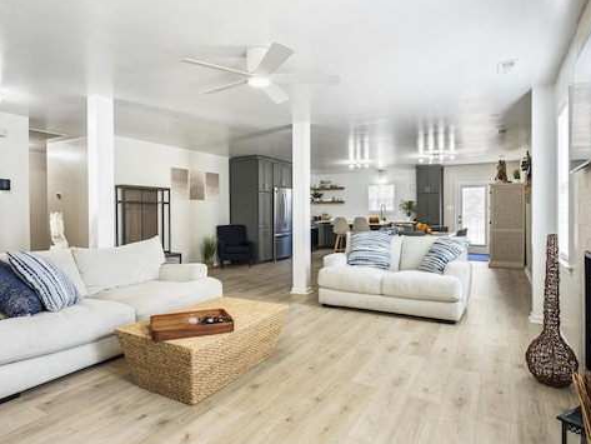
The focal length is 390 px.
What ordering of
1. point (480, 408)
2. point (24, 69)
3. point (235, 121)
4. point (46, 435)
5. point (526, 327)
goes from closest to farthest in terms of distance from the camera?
point (46, 435) < point (480, 408) < point (24, 69) < point (526, 327) < point (235, 121)

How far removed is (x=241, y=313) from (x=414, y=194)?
9.45 m

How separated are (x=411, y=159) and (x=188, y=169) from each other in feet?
17.5

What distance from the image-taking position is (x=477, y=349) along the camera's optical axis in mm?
3295

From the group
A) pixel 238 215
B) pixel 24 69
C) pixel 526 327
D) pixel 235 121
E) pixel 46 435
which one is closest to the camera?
pixel 46 435

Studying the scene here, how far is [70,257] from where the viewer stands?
3.42 meters

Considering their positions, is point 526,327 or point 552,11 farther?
point 526,327

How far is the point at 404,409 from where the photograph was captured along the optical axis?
228 cm

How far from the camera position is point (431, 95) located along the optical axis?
4.36m

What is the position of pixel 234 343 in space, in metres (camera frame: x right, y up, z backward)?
(-0.41, -0.80, -2.52)

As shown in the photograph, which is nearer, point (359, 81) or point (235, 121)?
point (359, 81)

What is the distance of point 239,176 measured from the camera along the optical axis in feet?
28.6

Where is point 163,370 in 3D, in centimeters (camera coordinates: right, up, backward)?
(-82, -92, -235)

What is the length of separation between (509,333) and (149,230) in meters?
5.46

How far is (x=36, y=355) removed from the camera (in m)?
2.38

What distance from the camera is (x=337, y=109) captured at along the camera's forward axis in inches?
193

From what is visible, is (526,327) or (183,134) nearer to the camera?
(526,327)

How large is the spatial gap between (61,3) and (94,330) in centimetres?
217

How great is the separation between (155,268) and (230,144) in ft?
12.2

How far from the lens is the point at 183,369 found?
7.38 ft

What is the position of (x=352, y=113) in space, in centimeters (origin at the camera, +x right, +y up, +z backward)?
(75, 143, -509)

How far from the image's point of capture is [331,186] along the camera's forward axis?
12.2 meters

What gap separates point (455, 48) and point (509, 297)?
3.53 metres
